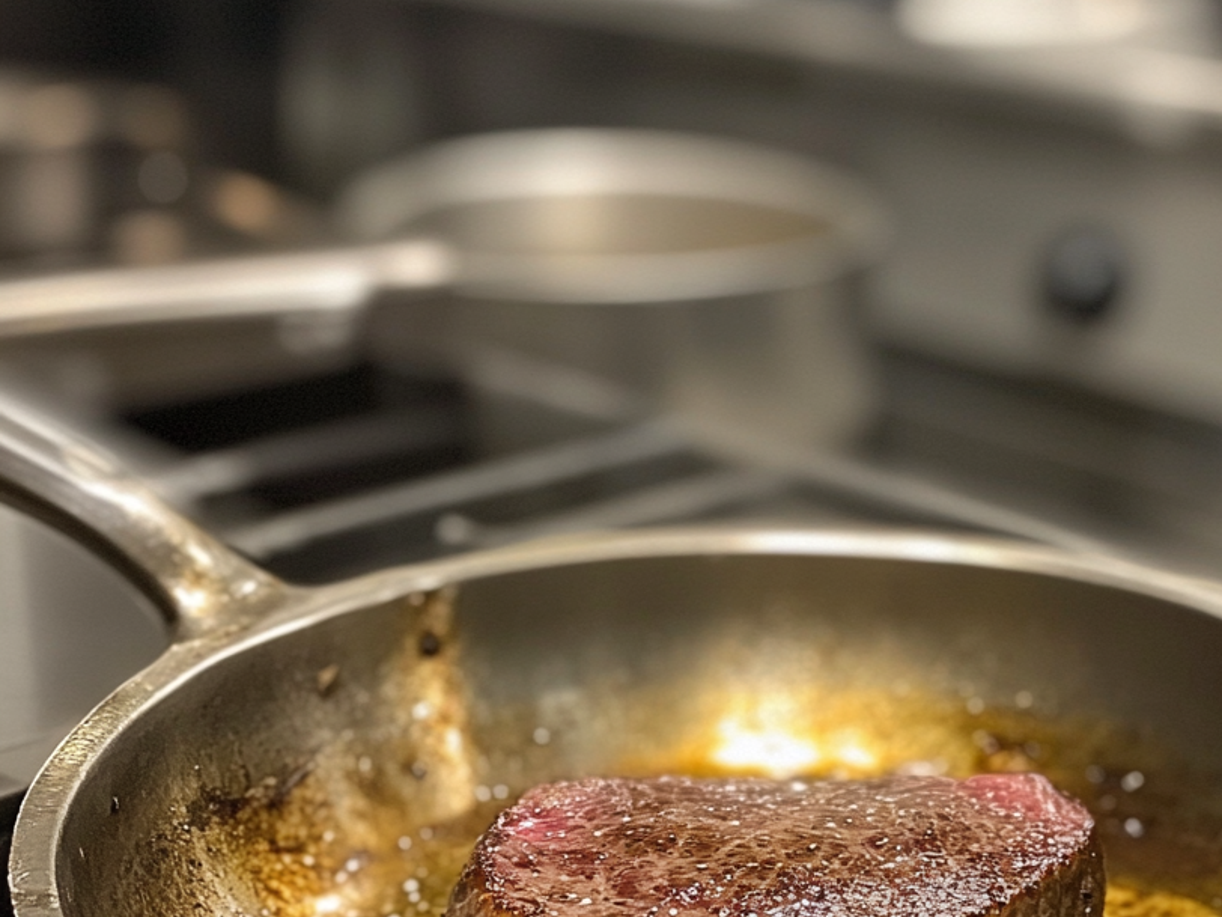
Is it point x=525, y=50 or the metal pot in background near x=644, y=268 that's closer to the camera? metal pot in background near x=644, y=268
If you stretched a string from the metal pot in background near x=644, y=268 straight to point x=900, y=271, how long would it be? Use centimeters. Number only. 28
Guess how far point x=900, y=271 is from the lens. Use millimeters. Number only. 1376
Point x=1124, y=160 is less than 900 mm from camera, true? Nope.
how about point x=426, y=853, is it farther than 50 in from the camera Nope.
